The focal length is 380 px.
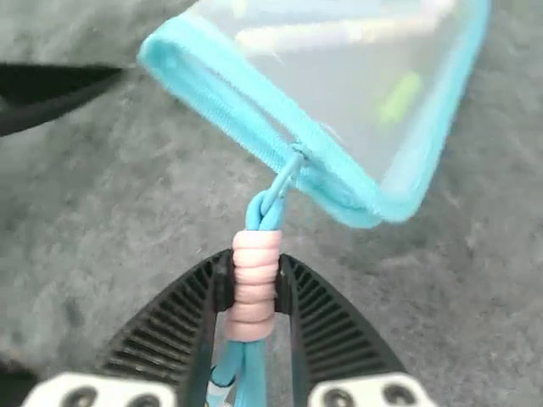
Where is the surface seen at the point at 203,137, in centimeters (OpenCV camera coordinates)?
(-5.2, -4.5, 26.0)

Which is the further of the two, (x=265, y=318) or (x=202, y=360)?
(x=265, y=318)

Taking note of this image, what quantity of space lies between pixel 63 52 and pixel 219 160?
0.122 metres

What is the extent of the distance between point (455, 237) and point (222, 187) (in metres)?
0.171

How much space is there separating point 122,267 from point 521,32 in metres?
0.331

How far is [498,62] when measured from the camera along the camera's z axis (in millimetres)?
280

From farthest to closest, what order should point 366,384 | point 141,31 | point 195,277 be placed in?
point 141,31, point 195,277, point 366,384

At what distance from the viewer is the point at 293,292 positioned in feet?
0.368

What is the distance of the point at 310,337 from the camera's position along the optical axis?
9.4cm

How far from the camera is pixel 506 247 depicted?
0.283 m

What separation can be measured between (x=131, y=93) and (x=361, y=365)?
0.765 ft

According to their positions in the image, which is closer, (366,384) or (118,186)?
(366,384)

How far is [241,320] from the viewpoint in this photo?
122 mm

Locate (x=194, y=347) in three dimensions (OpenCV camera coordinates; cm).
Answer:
(-2.0, 3.4, 9.0)

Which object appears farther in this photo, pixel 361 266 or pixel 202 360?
pixel 361 266

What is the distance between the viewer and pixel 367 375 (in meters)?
0.082

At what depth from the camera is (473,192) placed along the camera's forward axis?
0.916ft

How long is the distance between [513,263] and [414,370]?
107 millimetres

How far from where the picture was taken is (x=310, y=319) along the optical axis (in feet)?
0.331

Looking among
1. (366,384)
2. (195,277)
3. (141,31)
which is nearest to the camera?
(366,384)

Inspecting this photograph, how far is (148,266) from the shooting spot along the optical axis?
0.261m

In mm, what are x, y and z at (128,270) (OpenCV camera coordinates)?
(-102, 45, 260)

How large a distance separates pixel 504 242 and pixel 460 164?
0.066 meters
